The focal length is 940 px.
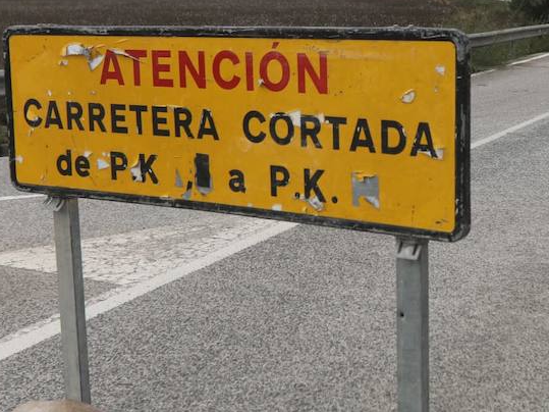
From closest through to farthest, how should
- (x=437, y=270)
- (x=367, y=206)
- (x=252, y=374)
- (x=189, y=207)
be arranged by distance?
(x=367, y=206) → (x=189, y=207) → (x=252, y=374) → (x=437, y=270)

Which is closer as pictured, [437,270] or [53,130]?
[53,130]

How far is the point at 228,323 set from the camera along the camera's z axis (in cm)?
457

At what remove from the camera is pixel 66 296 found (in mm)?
3552

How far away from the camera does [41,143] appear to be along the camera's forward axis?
3548 mm

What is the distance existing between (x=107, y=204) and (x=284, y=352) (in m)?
3.63

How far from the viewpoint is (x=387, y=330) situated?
4397mm

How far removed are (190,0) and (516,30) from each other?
42798 mm

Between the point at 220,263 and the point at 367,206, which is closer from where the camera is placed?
the point at 367,206

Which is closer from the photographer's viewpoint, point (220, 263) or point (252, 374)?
point (252, 374)

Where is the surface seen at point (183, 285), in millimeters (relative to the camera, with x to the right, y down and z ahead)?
(-473, 416, 5210)

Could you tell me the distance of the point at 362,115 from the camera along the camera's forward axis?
2.77m

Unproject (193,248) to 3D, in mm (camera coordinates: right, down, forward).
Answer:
(-493, 256, 6003)

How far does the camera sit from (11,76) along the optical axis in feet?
11.7

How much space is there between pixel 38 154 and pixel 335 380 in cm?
145

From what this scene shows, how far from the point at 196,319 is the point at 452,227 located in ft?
7.40

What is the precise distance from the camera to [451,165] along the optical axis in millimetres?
2592

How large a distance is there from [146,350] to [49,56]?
4.75ft

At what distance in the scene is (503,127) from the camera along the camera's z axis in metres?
11.2

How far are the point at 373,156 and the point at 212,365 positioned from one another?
5.33ft

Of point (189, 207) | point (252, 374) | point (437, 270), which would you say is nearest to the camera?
point (189, 207)

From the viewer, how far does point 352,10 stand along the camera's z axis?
1708 inches

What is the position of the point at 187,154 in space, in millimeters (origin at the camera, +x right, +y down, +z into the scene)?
(-284, -174, 3208)
